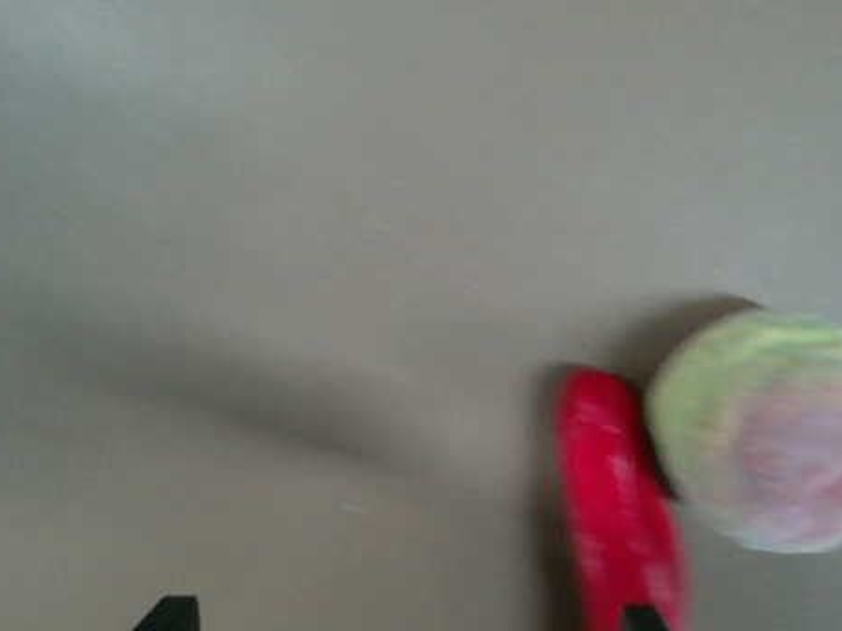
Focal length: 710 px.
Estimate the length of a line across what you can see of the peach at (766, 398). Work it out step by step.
Physical size ~ 7.9 cm
Edge pixels: (741, 313), (813, 552)
Size in pixels = sqrt((813 - 741)**2 + (552 - 313)**2) = 250 px
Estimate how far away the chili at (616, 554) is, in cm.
25.6
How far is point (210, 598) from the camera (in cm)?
27.2
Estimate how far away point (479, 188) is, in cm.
24.2
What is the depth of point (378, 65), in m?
0.23
